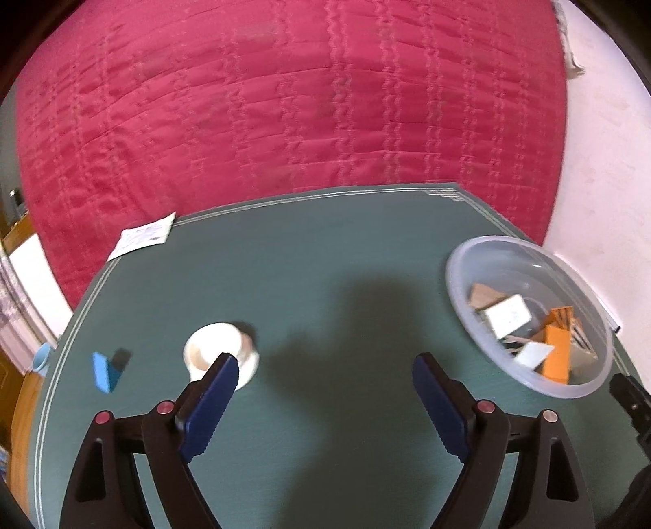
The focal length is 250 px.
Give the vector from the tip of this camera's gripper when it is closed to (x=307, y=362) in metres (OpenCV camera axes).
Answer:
(-0.015, 0.028, 0.064)

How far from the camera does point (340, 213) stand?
0.390m

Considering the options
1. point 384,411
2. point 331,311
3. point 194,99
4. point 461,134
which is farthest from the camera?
point 461,134

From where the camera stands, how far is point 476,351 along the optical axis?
0.614 ft

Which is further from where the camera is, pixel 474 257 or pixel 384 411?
pixel 474 257

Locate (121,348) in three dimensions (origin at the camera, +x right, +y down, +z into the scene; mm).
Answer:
(-227, 71, 202)

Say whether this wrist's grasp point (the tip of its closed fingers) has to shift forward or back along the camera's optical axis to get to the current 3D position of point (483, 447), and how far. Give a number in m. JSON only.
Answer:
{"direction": "back", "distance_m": 0.083}

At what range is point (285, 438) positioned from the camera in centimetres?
14.7

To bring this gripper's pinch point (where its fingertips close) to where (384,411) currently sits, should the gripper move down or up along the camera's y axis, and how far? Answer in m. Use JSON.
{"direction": "down", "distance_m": 0.055}

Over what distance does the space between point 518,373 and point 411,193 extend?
1.311 feet

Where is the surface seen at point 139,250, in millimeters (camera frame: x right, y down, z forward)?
(-339, -62, 359)

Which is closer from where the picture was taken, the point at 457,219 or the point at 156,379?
the point at 156,379

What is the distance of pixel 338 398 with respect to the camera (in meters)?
0.169

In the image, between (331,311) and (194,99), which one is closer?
(331,311)

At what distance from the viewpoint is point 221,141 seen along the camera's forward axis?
38.8cm

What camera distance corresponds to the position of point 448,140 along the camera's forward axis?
441 millimetres

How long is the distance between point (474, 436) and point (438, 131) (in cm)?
56.5

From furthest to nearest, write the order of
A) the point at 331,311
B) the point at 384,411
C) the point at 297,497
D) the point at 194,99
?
the point at 194,99 > the point at 331,311 > the point at 384,411 > the point at 297,497

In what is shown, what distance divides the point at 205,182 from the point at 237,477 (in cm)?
48.5

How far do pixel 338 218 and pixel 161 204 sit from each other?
0.377 m

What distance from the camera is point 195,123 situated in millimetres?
351

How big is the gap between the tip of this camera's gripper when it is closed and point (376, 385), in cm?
7.2

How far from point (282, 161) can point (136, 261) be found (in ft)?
1.070

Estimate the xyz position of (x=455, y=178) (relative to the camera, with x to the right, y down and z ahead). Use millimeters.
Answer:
(306, -251, 496)

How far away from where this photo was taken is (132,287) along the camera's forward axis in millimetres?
282

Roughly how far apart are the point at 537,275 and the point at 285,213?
0.398 meters

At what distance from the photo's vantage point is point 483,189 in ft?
1.690
